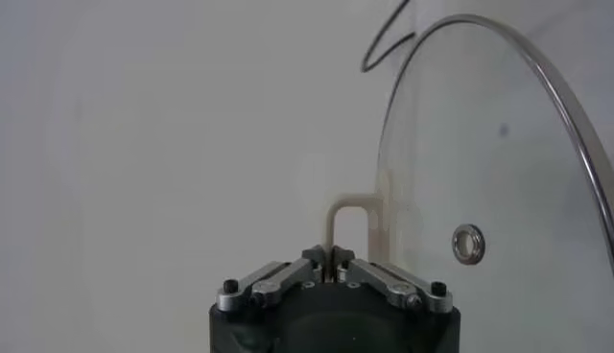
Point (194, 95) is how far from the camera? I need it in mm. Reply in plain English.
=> 551mm or so.
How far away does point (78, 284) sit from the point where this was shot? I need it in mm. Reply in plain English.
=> Its depth is about 560mm.
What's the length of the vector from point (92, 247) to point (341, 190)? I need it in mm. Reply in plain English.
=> Roughly 457mm in a straight line.
